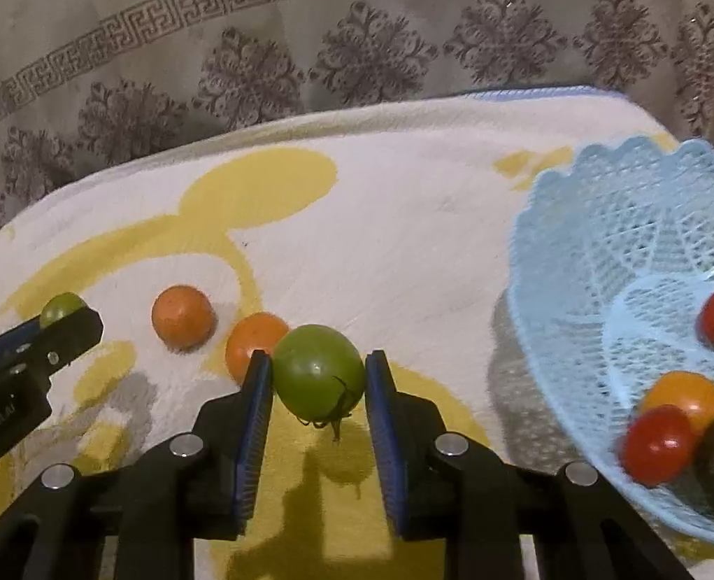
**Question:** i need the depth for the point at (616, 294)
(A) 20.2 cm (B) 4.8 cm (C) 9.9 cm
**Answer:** (A)

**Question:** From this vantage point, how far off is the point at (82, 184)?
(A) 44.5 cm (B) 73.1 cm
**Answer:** (A)

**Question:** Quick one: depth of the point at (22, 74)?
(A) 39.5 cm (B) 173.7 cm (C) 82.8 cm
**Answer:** (A)

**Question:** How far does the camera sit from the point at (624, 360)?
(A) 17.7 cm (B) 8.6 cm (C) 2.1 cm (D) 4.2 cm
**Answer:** (A)

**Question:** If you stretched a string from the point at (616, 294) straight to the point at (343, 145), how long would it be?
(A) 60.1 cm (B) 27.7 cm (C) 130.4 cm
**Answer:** (B)

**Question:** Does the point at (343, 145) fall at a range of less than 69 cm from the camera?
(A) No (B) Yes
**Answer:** (B)

